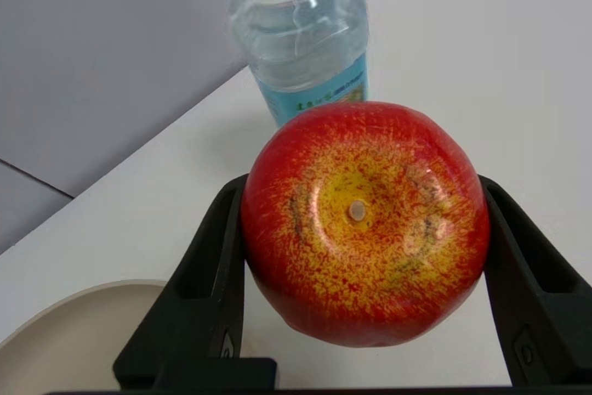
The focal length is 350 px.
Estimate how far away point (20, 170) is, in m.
0.25
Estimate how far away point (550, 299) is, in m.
0.07
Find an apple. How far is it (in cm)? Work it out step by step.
Location: (366, 217)
Edge pixels: (242, 229), (488, 219)
Apparent size = √((488 − 242)² + (229 − 219)²) = 246 px
Actual size ≈ 6.4 cm
Distance from the camera = focal length × actual size / apparent size = 350 × 6.4 / 246 = 9.1 cm
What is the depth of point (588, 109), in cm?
27.0
